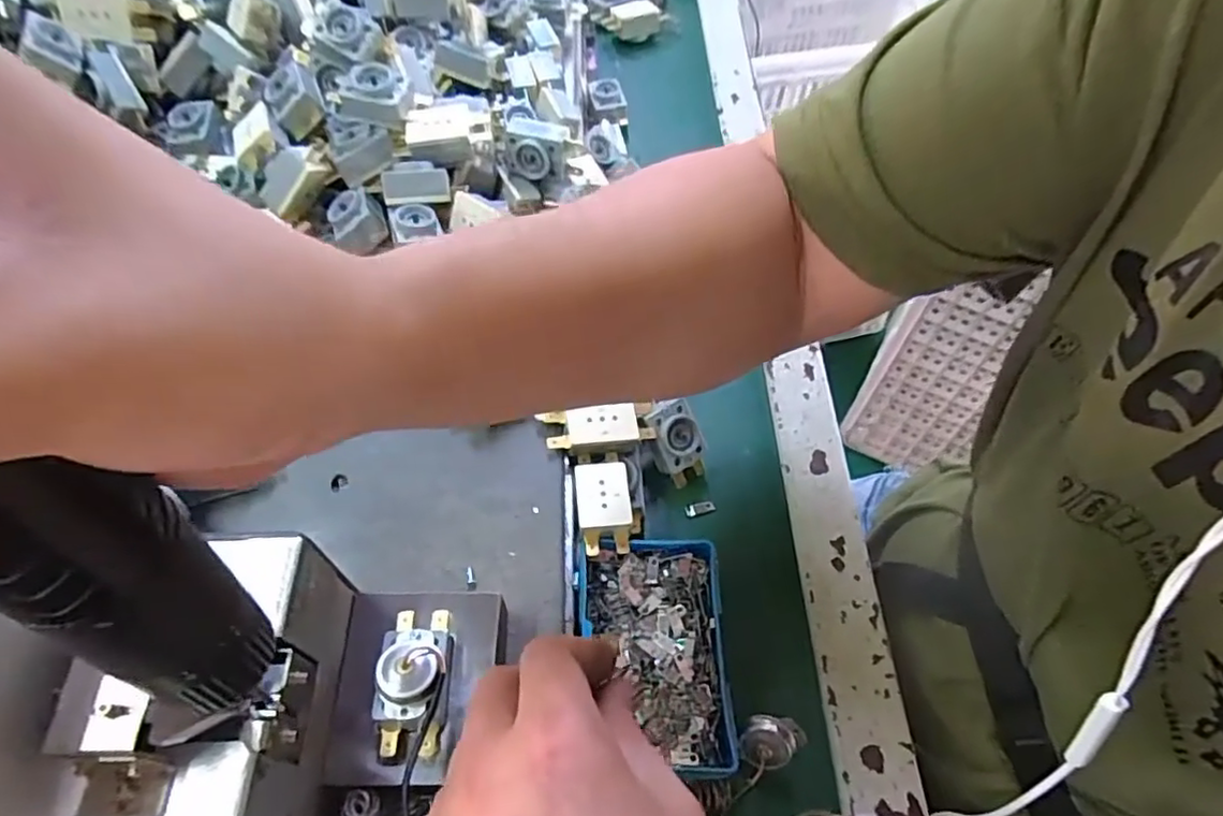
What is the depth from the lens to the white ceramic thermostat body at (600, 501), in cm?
34.9
